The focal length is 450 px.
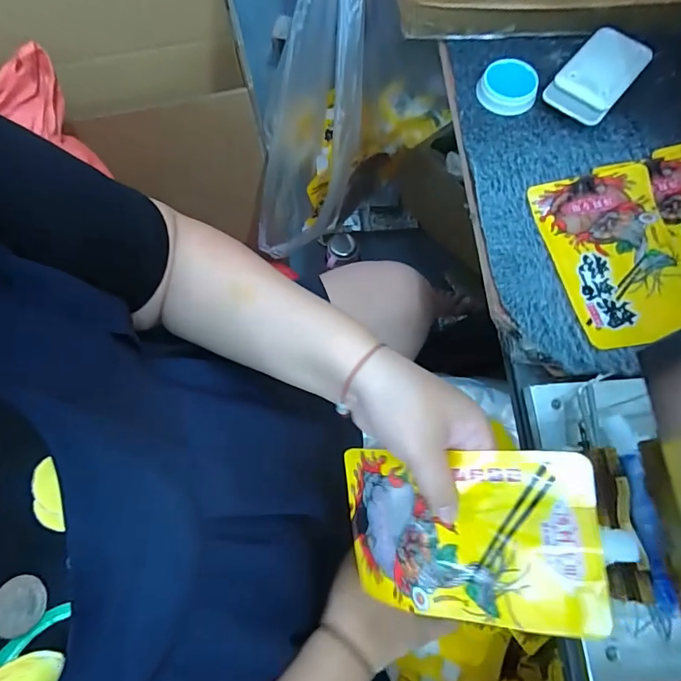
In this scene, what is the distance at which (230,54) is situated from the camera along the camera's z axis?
933 mm

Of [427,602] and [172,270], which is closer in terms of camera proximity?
[427,602]

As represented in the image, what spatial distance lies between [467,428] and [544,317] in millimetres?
156

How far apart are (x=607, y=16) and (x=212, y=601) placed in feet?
2.131

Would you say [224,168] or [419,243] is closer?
[224,168]

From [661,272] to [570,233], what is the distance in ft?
0.286

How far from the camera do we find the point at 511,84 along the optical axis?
46.9 cm

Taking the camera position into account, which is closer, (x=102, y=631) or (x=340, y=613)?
(x=102, y=631)

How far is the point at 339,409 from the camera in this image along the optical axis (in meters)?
0.337

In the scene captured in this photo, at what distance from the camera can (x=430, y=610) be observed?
0.320 meters

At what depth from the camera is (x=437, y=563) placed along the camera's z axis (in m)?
0.316

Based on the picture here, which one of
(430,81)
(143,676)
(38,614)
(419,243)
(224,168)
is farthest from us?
(419,243)

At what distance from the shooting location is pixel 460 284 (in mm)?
1030

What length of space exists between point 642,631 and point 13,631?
1.302ft

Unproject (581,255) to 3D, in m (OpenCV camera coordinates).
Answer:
(0.226, -0.080, 0.419)

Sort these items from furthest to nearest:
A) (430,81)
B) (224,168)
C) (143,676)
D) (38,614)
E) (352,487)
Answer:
(430,81), (224,168), (352,487), (143,676), (38,614)

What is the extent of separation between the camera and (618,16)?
1.551 ft

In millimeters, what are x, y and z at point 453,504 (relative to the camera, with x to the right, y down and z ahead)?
(78, 114, 308)

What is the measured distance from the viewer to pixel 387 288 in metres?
0.599

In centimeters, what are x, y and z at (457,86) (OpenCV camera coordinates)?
(12.8, -27.9, 49.0)

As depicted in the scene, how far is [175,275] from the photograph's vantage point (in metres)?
0.366

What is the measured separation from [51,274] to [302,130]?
69.0cm

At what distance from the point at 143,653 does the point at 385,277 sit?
46.6cm
